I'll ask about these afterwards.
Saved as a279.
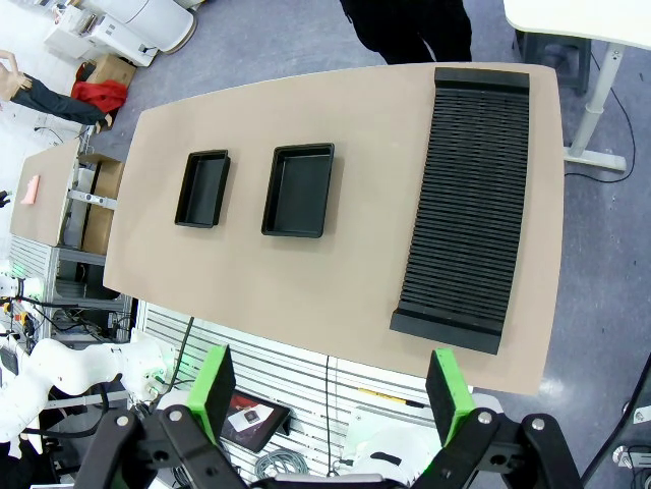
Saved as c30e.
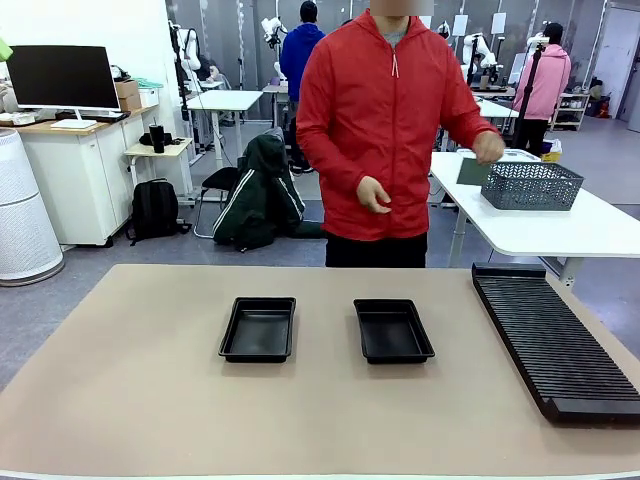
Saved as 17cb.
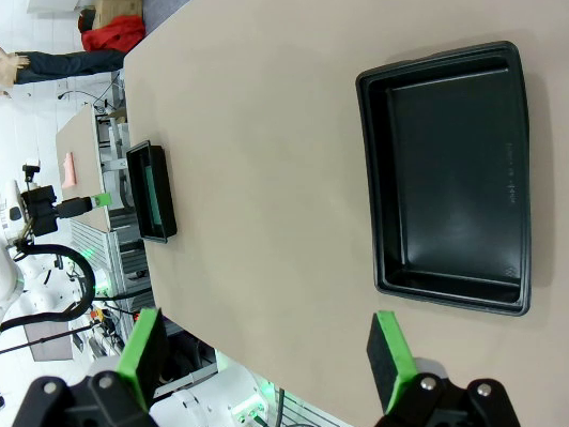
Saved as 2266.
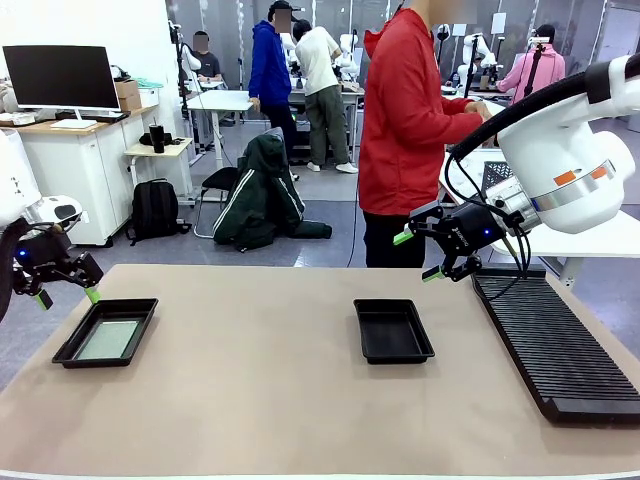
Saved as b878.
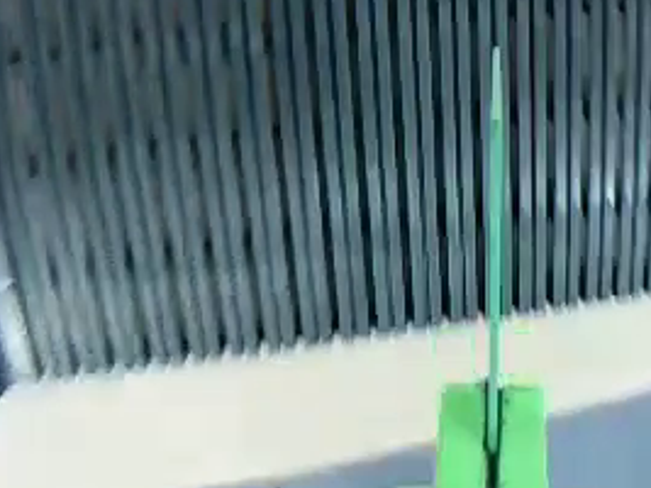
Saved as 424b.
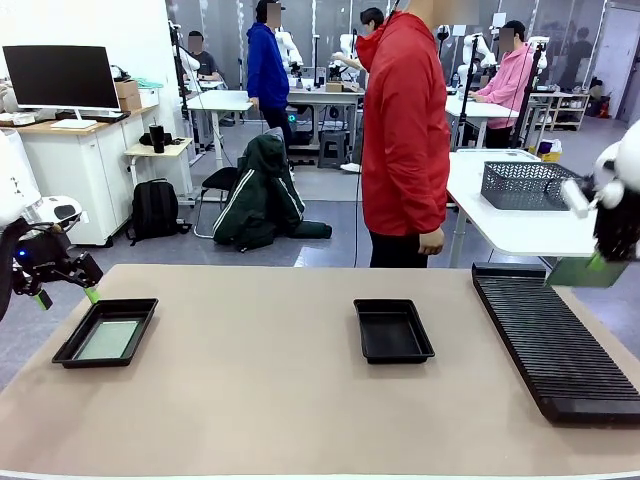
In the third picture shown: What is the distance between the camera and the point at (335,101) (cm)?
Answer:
36.5
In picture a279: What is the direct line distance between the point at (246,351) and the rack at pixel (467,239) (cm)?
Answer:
62.5
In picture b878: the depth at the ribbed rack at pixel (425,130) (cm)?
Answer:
33.9
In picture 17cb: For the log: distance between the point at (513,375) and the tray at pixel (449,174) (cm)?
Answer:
18.2
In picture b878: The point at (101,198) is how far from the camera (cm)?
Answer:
33.0
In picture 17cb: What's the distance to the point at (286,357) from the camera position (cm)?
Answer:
50.4
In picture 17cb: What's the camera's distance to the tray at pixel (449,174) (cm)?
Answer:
29.0
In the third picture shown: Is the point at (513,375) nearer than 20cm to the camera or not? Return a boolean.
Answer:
False
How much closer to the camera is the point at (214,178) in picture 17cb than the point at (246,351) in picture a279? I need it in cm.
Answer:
35.5
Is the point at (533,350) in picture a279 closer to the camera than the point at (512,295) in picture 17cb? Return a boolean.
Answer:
False
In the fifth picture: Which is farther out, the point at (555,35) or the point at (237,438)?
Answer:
point at (237,438)
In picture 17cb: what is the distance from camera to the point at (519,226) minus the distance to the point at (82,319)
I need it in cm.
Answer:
-193.3
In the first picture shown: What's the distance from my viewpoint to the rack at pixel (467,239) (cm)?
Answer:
56.1
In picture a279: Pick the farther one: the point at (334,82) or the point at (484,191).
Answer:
point at (334,82)
